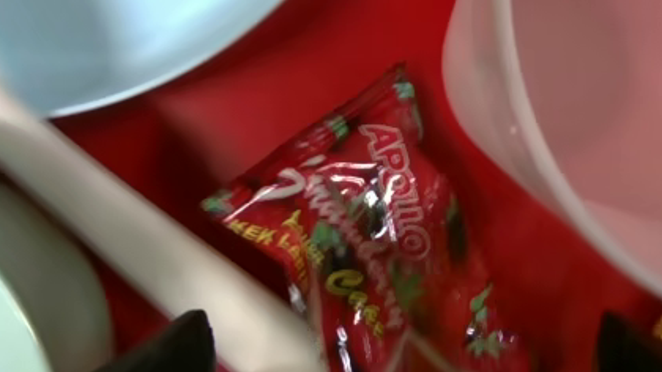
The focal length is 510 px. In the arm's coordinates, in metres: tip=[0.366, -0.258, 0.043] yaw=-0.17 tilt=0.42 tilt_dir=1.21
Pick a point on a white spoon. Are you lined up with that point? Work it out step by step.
White spoon: pixel (172, 267)
Where the gripper would land: (398, 306)
Error right in the image ≈ -0.052 m
Error up in the image ≈ 0.006 m
Image right, in the arm's axes = (cos(yaw), sin(yaw)) = (cos(-0.17), sin(-0.17)) = (0.986, -0.169)
Image up, in the arm's axes = (-sin(yaw), cos(yaw)) = (0.169, 0.986)
Move = error right × image right + error up × image up = -0.052 × (0.986, -0.169) + 0.006 × (0.169, 0.986) = (-0.050, 0.015) m
Goal = tip + move = (0.366, -0.258) + (-0.050, 0.015) = (0.316, -0.243) m
Distance to move = √((-0.050)² + 0.015²) = 0.052 m
Lined up (within 0.02 m)? 0.052 ≥ 0.02, so no
